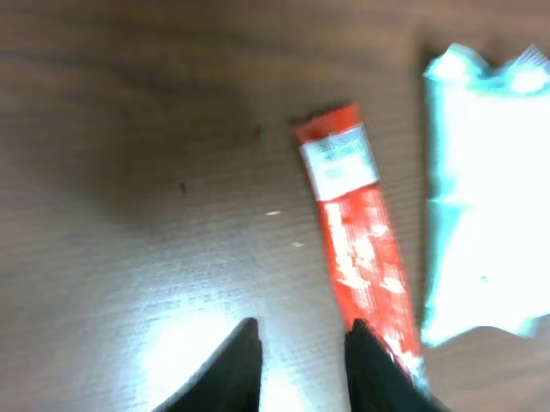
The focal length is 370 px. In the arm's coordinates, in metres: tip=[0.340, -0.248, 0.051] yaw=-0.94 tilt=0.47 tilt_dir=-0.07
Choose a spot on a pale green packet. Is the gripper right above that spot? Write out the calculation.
Pale green packet: pixel (519, 113)
Where the gripper would land: (251, 273)
Offset right in the image ≈ 0.102 m
Offset up in the image ≈ 0.065 m
Image right, in the arm's axes = (cos(yaw), sin(yaw)) = (cos(-0.94), sin(-0.94)) = (0.590, -0.808)
Image up, in the arm's axes = (-sin(yaw), cos(yaw)) = (0.808, 0.590)
Move = offset right × image right + offset up × image up = 0.102 × (0.590, -0.808) + 0.065 × (0.808, 0.590) = (0.113, -0.044) m
Target = tip + move = (0.340, -0.248) + (0.113, -0.044) = (0.453, -0.292) m
Distance to move = √(0.113² + (-0.044)²) = 0.121 m
Lined up (within 0.02 m)? 0.121 ≥ 0.02, so no
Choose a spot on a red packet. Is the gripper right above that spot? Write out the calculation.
Red packet: pixel (363, 256)
Where the gripper would land: (251, 273)
Offset right in the image ≈ 0.045 m
Offset up in the image ≈ 0.007 m
Image right, in the arm's axes = (cos(yaw), sin(yaw)) = (cos(-0.94), sin(-0.94)) = (0.590, -0.808)
Image up, in the arm's axes = (-sin(yaw), cos(yaw)) = (0.808, 0.590)
Move = offset right × image right + offset up × image up = 0.045 × (0.590, -0.808) + 0.007 × (0.808, 0.590) = (0.032, -0.032) m
Target = tip + move = (0.340, -0.248) + (0.032, -0.032) = (0.372, -0.280) m
Distance to move = √(0.032² + (-0.032)²) = 0.045 m
Lined up (within 0.02 m)? 0.045 ≥ 0.02, so no
